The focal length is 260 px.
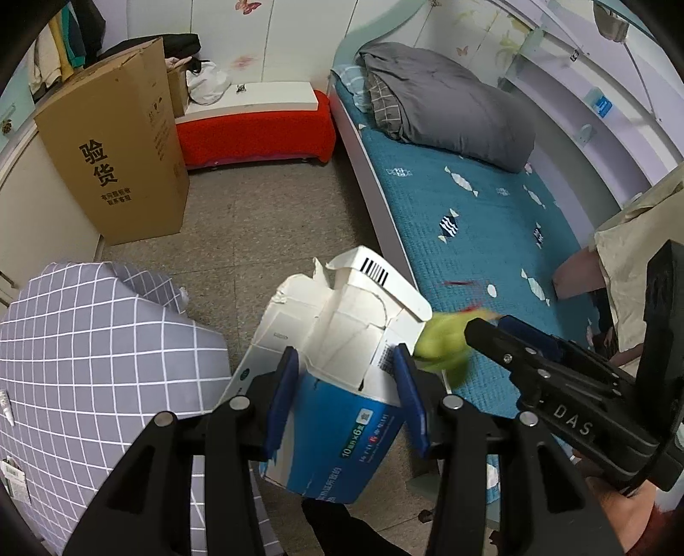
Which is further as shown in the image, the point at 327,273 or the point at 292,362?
the point at 327,273

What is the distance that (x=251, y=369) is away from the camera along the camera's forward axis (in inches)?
4.24

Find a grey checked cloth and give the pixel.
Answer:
(86,364)

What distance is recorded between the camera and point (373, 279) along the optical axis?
0.386 ft

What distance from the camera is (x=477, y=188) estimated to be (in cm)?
92.3

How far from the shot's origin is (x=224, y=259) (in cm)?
102.1

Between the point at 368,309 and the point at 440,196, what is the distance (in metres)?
0.85

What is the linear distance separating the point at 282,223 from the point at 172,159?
0.60m

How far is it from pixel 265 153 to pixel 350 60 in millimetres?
694

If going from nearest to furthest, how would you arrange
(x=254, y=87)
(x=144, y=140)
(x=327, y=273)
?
(x=327, y=273) < (x=144, y=140) < (x=254, y=87)

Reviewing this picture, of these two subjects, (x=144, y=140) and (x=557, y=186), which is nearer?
(x=144, y=140)

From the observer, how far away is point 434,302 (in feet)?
2.12

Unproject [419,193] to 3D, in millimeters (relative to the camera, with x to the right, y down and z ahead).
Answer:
(251, -308, 814)

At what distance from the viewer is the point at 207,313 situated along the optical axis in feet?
3.00

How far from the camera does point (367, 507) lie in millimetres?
733

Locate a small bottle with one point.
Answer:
(7, 406)

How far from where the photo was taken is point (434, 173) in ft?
2.91

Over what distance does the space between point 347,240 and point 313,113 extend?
63.1 centimetres

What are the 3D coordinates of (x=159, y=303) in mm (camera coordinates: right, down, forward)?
(-339, 32, 398)
